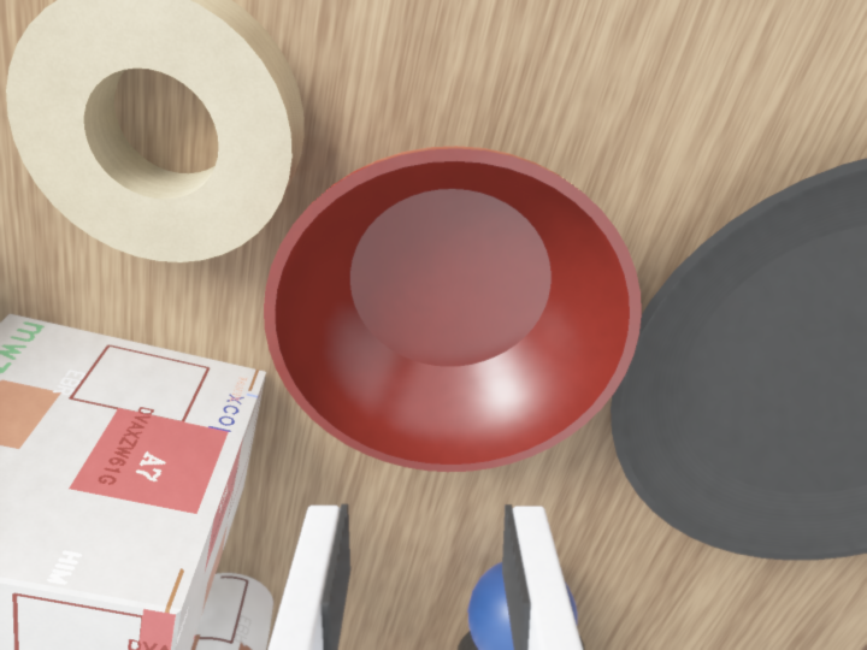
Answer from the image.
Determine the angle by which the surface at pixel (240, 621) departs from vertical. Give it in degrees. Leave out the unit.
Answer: 2
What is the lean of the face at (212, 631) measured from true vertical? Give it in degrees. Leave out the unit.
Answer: 1
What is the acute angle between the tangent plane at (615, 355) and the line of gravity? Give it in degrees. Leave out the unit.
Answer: 15
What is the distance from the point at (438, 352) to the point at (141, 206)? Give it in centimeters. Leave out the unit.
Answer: 9
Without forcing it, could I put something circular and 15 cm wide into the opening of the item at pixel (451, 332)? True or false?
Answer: false
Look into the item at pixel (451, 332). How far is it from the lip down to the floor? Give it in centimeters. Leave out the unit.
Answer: 3
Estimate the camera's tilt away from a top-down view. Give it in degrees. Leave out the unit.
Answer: 31
